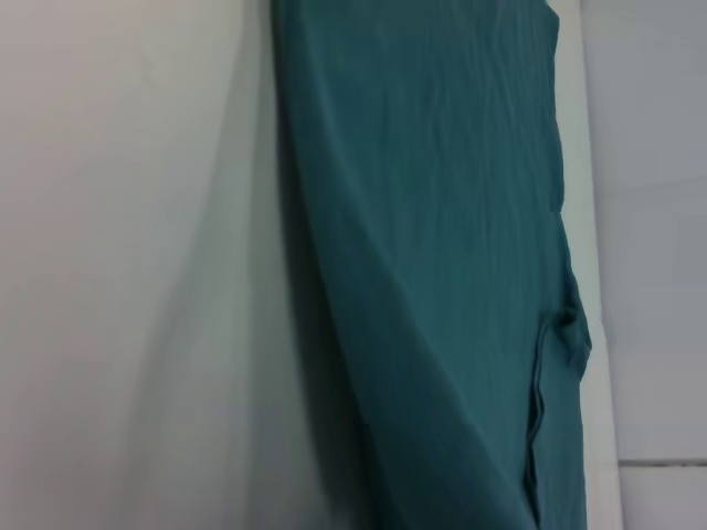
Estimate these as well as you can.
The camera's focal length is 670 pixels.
Depth estimate for the table at column 134, row 277, please.
A: 22.4cm
B: 15.8cm
-> B
What depth does the camera see the point at column 261, row 208 at?
A: 63.8cm
B: 20.8cm
C: 111.7cm
D: 36.5cm
-> B
Camera-to-point at column 669, row 133 range?
A: 24.2cm
B: 95.8cm
C: 48.2cm
-> B
depth check: the point at column 265, row 427 beyond the point at column 445, row 179?
A: No
B: Yes
-> A
Which sits closer to the camera, the point at column 145, row 486 or the point at column 675, row 502, in this frame?
A: the point at column 145, row 486
B: the point at column 675, row 502
-> A
